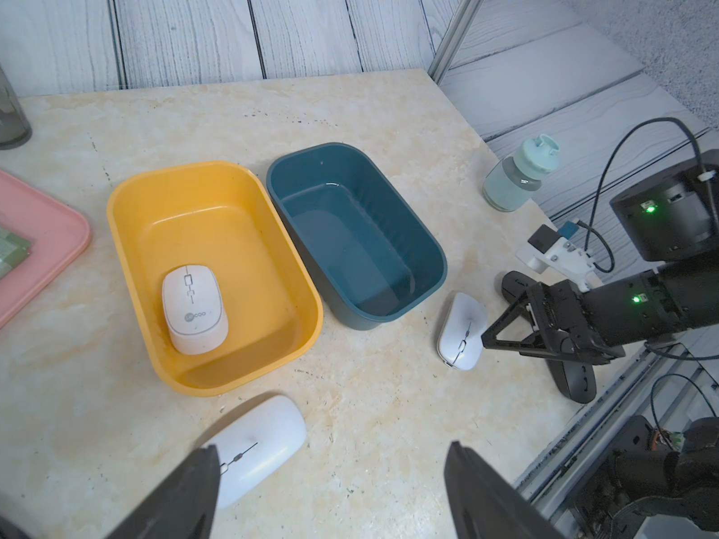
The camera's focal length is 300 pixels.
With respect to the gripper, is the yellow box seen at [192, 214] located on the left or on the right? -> Left for the yellow box.
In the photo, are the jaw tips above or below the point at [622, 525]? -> The jaw tips appear above the point at [622, 525] in the photo.
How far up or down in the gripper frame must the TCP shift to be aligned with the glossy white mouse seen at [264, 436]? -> Move 16 cm down.
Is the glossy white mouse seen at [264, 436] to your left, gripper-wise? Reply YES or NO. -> YES.
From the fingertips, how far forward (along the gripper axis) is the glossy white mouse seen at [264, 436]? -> About 13 cm, forward only.
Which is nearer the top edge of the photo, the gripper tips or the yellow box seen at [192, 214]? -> The yellow box seen at [192, 214] is nearer the top of the photo than the gripper tips.
